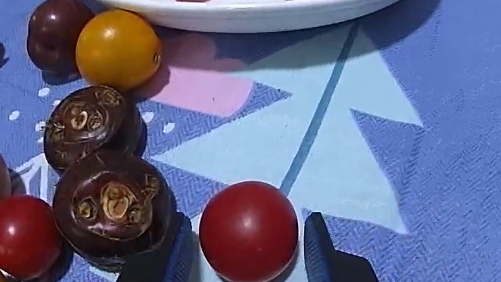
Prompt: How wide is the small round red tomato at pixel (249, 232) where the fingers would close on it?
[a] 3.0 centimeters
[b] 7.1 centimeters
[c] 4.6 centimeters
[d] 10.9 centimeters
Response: [a]

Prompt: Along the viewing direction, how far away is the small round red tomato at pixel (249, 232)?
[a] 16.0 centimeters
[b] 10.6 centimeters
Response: [b]

